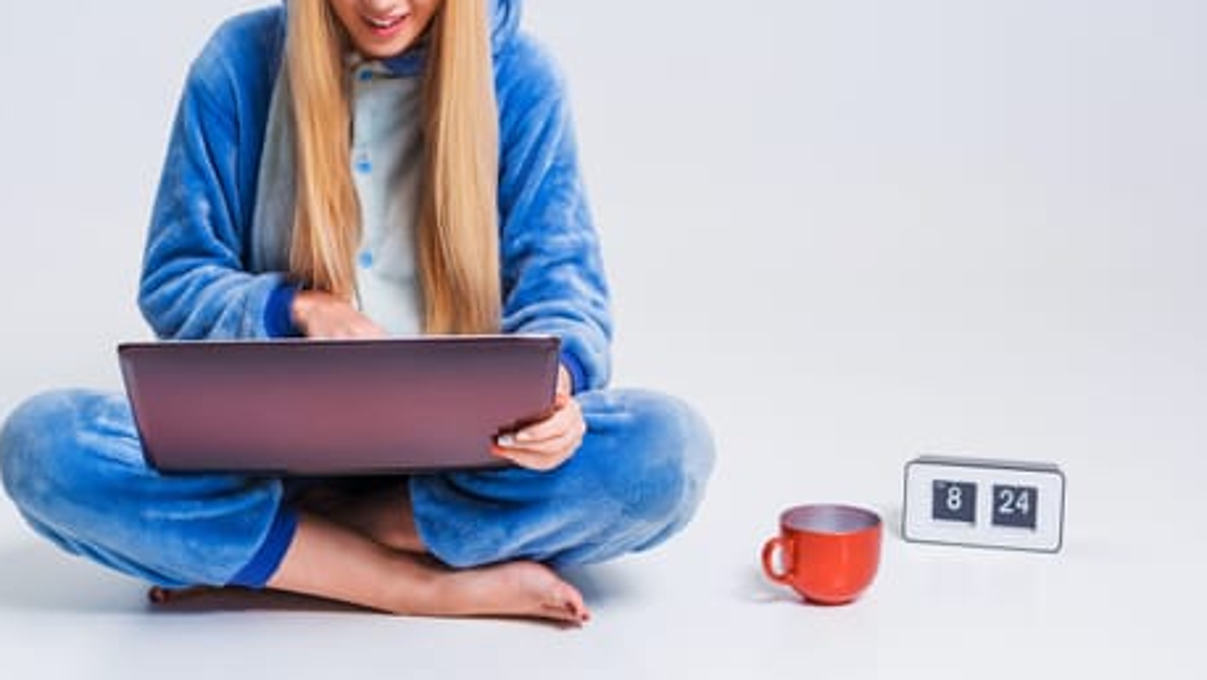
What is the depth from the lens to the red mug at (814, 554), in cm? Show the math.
Opposite edges: (760, 554), (881, 554)
Actual size across the view ≈ 13.5 cm
Size in the image = 881 - 760 = 121 px
Focal length ≈ 2230 px
Depth = focal length · actual size / size in the image = 2230 · 13.5 / 121 = 248.8 cm
